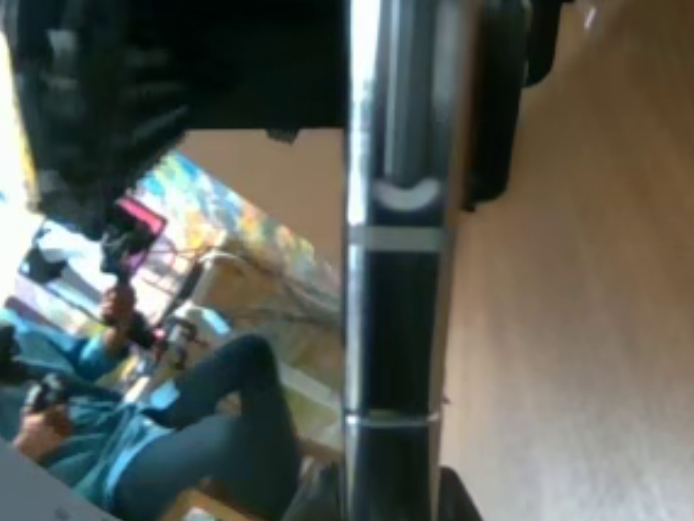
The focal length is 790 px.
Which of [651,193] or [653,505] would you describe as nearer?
[653,505]

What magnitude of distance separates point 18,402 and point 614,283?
1426 mm

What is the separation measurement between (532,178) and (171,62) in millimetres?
602

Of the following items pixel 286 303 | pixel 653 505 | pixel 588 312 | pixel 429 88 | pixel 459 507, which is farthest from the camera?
pixel 286 303

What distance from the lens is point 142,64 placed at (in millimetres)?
136

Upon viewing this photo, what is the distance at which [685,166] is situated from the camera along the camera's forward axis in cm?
49.1

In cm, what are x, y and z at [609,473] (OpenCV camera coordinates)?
(13.6, 10.9, 40.4)

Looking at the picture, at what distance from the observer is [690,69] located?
0.551 metres

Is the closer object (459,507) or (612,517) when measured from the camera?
(459,507)

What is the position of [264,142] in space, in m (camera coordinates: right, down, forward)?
(-0.087, -0.127, 0.849)

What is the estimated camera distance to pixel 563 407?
471 mm

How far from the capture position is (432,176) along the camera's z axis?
0.203ft

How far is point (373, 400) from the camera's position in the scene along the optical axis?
0.069 metres

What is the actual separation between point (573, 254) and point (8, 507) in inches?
15.12

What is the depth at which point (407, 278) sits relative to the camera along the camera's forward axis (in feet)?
0.212

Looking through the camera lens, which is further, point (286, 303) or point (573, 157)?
point (286, 303)

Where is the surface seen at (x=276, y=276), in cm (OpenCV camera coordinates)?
(-21.1, 4.6, 246.4)

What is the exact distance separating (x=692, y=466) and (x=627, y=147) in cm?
28.7

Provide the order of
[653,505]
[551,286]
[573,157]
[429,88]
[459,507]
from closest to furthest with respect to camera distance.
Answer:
[429,88], [459,507], [653,505], [551,286], [573,157]

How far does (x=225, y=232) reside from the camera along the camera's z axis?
8.196 feet

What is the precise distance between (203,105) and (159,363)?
2.108 metres

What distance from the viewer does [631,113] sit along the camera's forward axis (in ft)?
1.956
